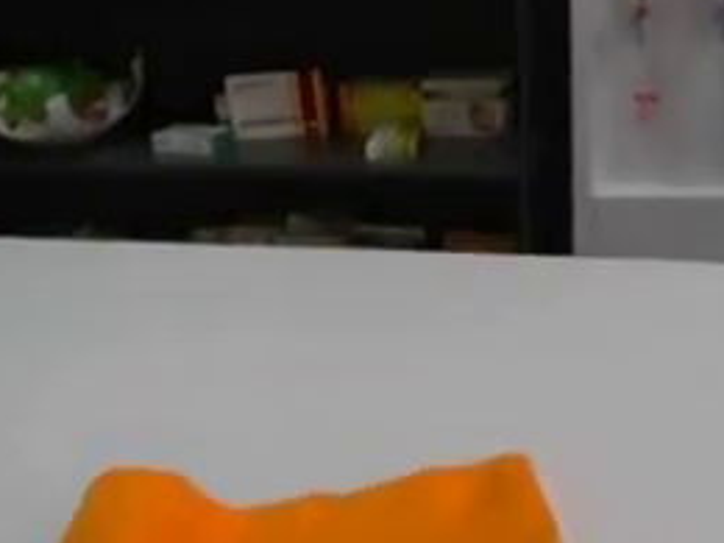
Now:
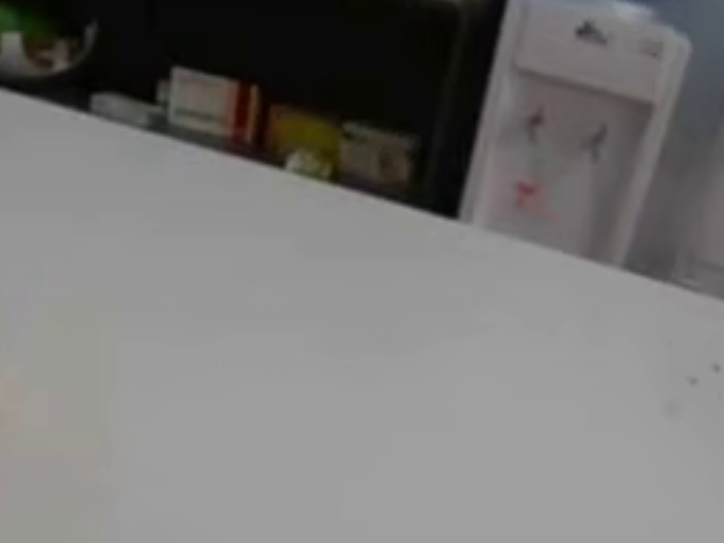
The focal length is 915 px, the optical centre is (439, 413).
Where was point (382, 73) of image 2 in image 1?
[449, 10]
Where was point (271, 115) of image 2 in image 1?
[341, 96]
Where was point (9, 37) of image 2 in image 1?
[54, 103]
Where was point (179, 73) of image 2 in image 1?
[233, 82]
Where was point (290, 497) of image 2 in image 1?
out of view
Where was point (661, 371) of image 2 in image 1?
out of view
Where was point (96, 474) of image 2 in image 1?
out of view
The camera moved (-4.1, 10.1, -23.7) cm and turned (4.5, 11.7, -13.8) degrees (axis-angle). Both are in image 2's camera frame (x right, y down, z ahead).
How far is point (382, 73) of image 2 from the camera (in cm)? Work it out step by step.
Same point in image 1: (449, 10)
Lens distortion: small
Corrected for the turn = (449, 10) rotated by (-4.5, -11.7, 13.8) degrees = (351, 81)
Shift in x = 351 - 382 = -31 px
Pixels from centre = 351 - 439 = -88 px
Depth = (focal length × move right - pixels from centre × move ahead) / shift = (915 × (-4.1) - (-88) × (-23.7)) / (-31) = (-3751.5 - 2085.6) / (-31) = -5837.1 / (-31) = 188.3 cm
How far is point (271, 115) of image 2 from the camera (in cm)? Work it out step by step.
Same point in image 1: (341, 96)
Lens distortion: small
Corrected for the turn = (341, 96) rotated by (-4.5, -11.7, 13.8) degrees = (224, 128)
Shift in x = 224 - 271 = -47 px
Pixels from centre = 224 - 439 = -215 px
Depth = (focal length × move right - pixels from centre × move ahead) / shift = (915 × (-4.1) - (-215) × (-23.7)) / (-47) = (-3751.5 - 5095.5) / (-47) = -8847 / (-47) = 188.2 cm
